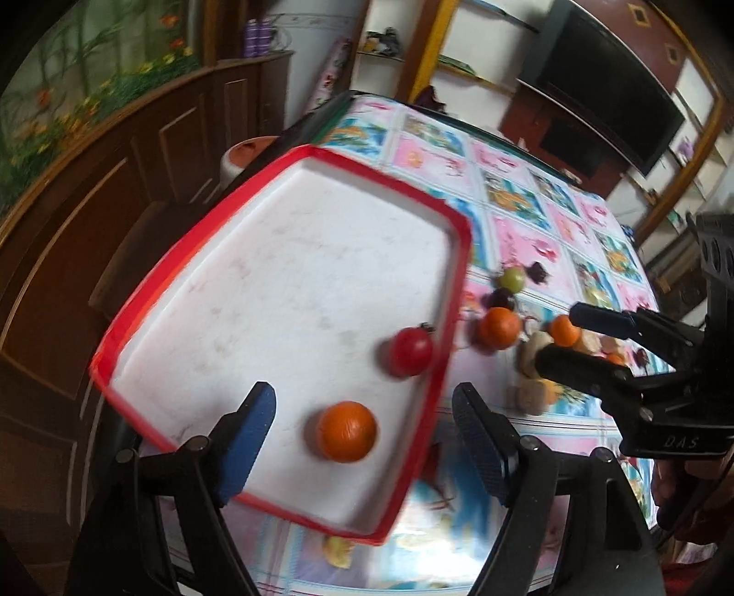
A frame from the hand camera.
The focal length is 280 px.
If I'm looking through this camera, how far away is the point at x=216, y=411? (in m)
0.147
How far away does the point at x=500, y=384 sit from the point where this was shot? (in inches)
8.2
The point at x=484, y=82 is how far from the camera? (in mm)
1067
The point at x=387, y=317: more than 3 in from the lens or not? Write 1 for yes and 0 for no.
1
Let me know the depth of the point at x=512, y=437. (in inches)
2.9
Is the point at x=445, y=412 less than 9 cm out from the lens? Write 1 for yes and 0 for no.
0
